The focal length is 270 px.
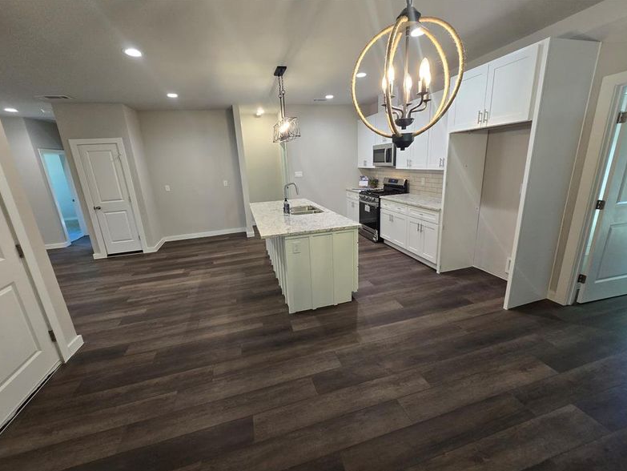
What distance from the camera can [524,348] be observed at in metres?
2.21

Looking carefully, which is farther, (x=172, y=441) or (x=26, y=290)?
(x=26, y=290)

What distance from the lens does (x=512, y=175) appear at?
3.16 m

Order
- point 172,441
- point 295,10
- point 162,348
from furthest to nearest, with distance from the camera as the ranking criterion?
point 162,348 → point 295,10 → point 172,441

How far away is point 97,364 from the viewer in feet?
7.49

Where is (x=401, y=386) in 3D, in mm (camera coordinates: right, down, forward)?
(638, 1091, 1920)

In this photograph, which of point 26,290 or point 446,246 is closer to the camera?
point 26,290

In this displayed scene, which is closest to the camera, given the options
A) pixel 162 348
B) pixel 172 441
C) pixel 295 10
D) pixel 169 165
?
pixel 172 441

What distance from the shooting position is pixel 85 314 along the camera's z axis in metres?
3.10

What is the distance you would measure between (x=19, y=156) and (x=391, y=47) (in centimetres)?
763

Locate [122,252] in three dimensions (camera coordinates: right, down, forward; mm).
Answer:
(-3763, 340, 5249)

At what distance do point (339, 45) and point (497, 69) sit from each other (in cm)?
155

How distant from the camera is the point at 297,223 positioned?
2934 millimetres

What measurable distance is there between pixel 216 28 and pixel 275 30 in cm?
49

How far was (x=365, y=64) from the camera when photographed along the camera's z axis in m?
3.27

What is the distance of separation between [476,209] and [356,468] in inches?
133

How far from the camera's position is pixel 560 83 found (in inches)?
89.1

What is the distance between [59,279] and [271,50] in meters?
4.55

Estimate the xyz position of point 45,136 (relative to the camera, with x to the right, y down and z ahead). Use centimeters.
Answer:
(-581, -214, 579)

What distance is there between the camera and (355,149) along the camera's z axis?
611 centimetres

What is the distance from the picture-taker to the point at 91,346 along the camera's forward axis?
2527 mm

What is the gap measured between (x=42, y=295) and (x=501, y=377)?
3652mm

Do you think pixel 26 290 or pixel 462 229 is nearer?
pixel 26 290
